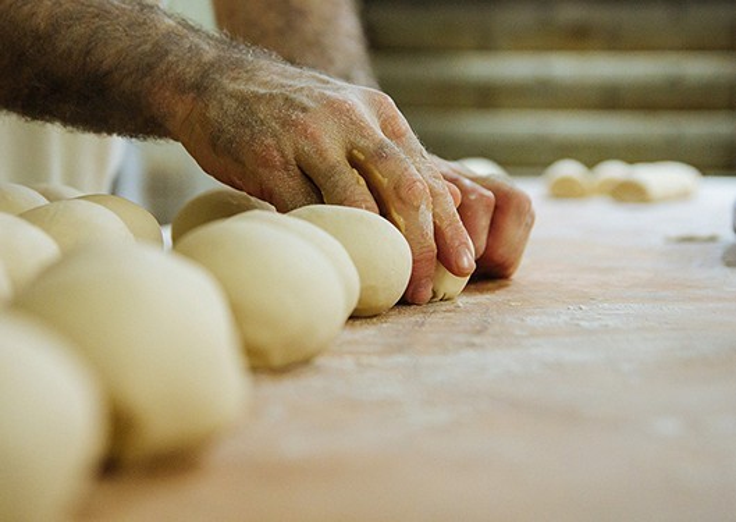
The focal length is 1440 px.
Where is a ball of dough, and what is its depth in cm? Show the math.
Pixel: (148, 343)
Edges: (75, 251), (217, 432)
Apparent size = √((217 - 75)² + (432 - 251)²) = 230 px
Physical size ≈ 8.5 cm
Depth = focal length × physical size / apparent size = 1440 × 8.5 / 230 = 53.2 cm
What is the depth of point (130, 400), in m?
0.521
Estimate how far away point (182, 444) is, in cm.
53.1
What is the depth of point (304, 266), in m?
0.630
